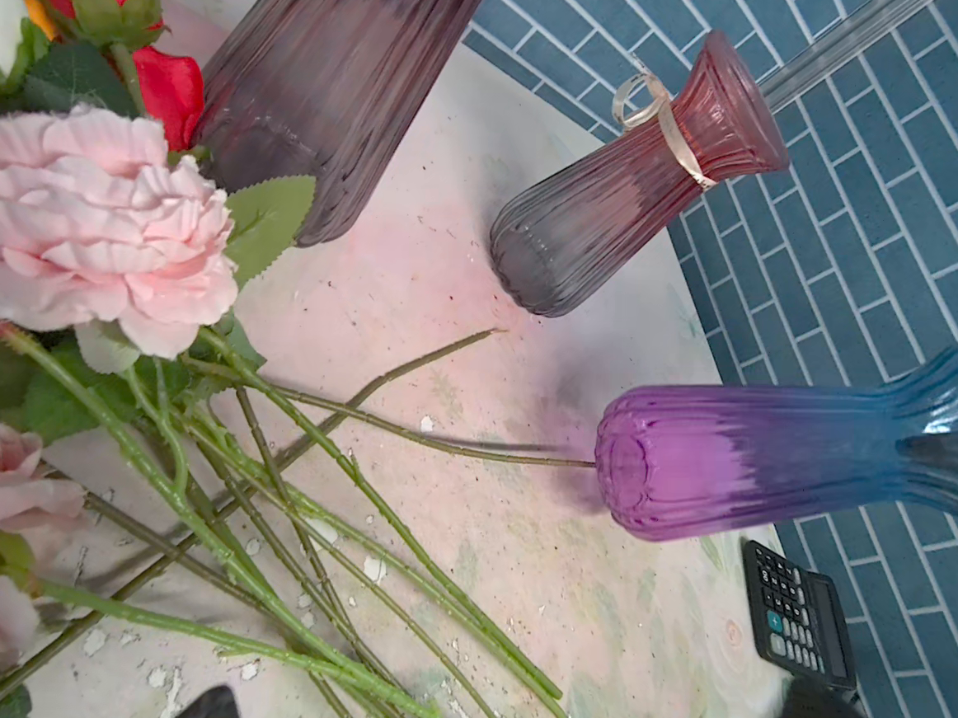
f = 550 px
<question>lateral offset of the mauve vase at pixel x=715, y=458 from the gripper fingers in cm? Digits only. Count left as positive.</question>
<answer>-12.8</answer>
<question>Does the TCP fall short of the mauve vase at pixel x=715, y=458 after 30 centimetres along its heading? Return a boolean.</question>
<answer>false</answer>
